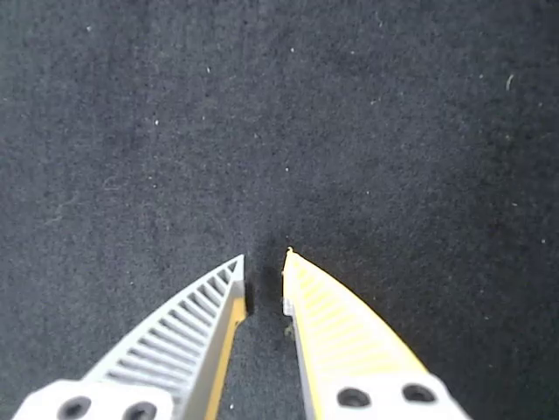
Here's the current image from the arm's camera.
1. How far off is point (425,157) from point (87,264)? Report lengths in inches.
Approx. 4.4 in
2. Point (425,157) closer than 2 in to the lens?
No
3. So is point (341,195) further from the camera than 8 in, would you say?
No
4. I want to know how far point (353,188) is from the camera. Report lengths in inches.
Approx. 4.7 in
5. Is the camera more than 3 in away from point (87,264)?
Yes
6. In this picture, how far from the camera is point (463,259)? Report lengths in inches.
Approx. 4.6 in
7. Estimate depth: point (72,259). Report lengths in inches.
Approx. 5.3 in
